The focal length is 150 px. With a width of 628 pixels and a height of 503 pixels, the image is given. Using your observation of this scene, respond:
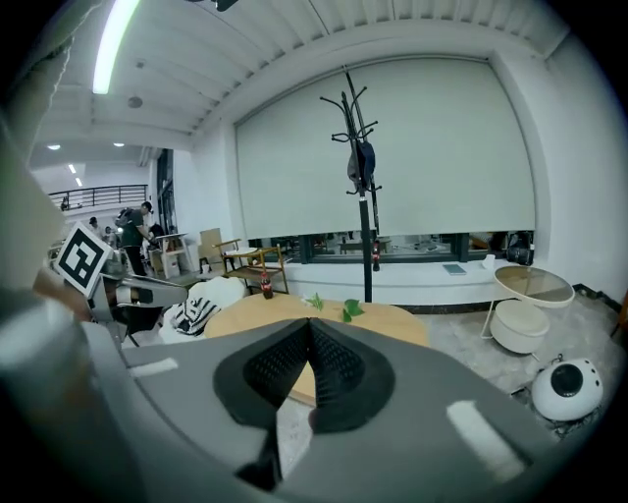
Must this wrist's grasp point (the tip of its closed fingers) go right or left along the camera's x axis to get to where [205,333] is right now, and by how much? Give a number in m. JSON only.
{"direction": "left", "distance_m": 0.478}

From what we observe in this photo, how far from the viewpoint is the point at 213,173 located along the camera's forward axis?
6.509 feet

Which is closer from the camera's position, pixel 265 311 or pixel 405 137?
pixel 265 311

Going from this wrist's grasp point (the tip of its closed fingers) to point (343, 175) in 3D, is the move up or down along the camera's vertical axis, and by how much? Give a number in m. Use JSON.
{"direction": "up", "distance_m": 0.690}

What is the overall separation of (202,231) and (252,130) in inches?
73.34

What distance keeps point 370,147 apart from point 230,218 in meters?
1.878

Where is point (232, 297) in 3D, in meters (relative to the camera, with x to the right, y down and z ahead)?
(-0.669, 0.501, 1.169)

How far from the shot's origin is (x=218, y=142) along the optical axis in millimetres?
1847

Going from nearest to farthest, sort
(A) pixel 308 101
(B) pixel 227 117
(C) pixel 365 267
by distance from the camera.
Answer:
(C) pixel 365 267, (A) pixel 308 101, (B) pixel 227 117

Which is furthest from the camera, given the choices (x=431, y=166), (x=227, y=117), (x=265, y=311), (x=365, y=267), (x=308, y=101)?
(x=227, y=117)

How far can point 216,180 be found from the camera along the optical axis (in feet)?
6.443

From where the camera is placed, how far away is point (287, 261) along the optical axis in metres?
1.942

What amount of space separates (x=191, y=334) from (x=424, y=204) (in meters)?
2.101

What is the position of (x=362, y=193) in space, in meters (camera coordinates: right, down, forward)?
(0.325, -0.283, 0.851)

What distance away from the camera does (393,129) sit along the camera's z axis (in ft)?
3.530

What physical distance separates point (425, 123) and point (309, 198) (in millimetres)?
1381

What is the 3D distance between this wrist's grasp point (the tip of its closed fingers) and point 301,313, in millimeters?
656

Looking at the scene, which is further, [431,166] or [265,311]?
[431,166]

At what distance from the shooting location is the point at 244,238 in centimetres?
209.1

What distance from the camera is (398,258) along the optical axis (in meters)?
1.386

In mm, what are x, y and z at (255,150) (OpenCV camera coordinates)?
(-729, -1220, 1807)

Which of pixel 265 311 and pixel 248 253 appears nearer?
pixel 265 311

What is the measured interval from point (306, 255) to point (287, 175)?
98.5 centimetres

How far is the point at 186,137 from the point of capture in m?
2.039

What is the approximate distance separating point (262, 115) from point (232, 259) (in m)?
1.993

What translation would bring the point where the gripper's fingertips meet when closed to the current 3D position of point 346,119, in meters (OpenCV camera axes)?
(0.247, -0.812, 0.668)

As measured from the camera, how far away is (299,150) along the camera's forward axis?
153.6cm
